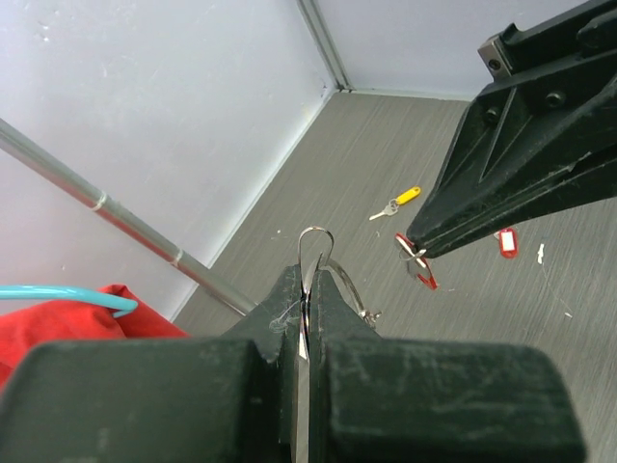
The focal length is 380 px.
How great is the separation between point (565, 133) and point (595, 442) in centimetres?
43.1

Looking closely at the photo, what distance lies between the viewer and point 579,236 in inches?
20.16

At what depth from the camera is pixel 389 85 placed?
88.4 cm

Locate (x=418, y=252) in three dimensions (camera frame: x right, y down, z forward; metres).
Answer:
(0.049, 0.008, 0.169)

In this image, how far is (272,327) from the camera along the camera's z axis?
8.7 centimetres

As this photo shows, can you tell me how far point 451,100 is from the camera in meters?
0.748

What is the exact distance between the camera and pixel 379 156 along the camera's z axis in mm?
751

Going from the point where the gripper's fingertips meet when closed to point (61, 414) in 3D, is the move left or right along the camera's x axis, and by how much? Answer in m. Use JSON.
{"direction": "left", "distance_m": 0.019}

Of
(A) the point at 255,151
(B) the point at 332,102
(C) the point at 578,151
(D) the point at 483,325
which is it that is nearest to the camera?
(C) the point at 578,151

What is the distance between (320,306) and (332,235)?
1.904 feet

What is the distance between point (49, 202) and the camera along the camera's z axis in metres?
0.568

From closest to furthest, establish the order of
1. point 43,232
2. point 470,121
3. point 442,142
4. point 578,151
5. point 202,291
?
1. point 578,151
2. point 470,121
3. point 43,232
4. point 442,142
5. point 202,291

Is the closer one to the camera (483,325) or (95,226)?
(483,325)

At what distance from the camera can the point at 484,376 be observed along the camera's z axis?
33 mm

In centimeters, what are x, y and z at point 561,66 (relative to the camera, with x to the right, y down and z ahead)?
(9.8, -6.5, 14.5)

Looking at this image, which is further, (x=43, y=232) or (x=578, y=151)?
(x=43, y=232)

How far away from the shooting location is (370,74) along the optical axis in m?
0.891

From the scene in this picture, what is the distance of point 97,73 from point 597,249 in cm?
75.3

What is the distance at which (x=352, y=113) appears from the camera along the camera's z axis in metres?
0.858

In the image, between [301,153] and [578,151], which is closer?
[578,151]

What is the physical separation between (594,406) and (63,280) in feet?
2.470

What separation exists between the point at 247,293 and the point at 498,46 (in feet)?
2.014

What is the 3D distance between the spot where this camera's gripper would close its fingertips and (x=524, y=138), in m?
0.108

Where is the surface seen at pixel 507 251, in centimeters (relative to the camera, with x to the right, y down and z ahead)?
(28.6, 2.6, 54.1)

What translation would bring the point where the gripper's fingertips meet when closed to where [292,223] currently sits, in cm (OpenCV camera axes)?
(-3.0, -3.7, 60.8)

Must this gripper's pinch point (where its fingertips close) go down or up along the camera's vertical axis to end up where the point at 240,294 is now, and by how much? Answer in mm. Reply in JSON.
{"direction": "down", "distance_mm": 74}

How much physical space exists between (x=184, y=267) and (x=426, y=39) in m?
0.628
